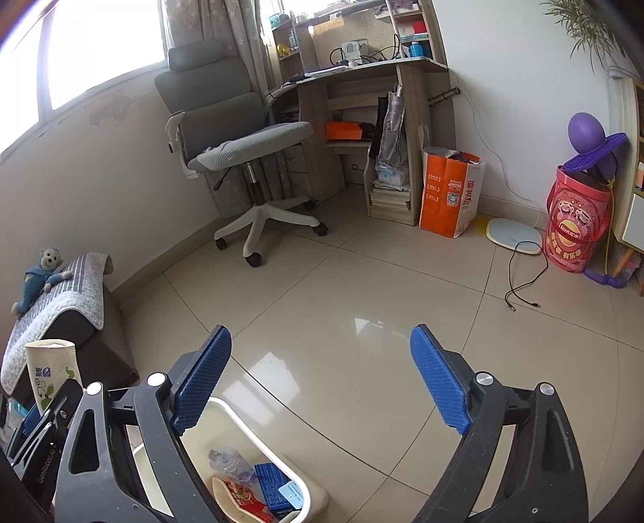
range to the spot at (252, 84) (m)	1.02
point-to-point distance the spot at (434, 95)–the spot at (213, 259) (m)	1.30
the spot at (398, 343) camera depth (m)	0.61
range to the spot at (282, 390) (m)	0.56
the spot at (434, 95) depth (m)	0.85
